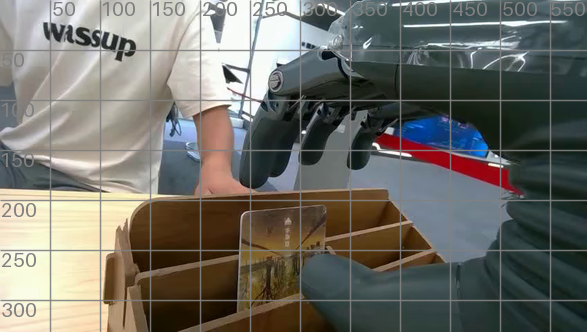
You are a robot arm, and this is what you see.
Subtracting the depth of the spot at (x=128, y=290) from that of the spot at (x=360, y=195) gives 12.9 centimeters.
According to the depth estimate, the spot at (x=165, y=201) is 15.1 centimeters from the camera.
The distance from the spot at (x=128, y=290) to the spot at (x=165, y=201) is 4.7 centimeters.
